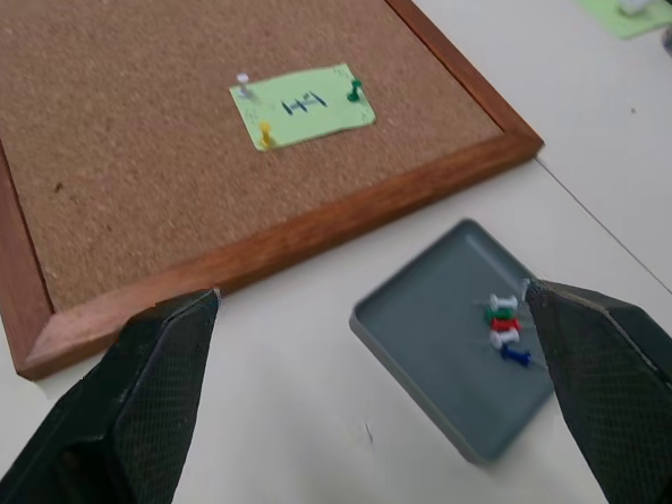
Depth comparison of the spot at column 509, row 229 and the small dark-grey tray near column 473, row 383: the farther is the spot at column 509, row 229.
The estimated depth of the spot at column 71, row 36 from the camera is 26 centimeters.
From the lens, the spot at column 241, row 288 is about 21 centimeters away.
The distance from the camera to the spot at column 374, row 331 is 21 centimeters.
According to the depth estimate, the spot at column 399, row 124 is 26 centimeters from the camera.
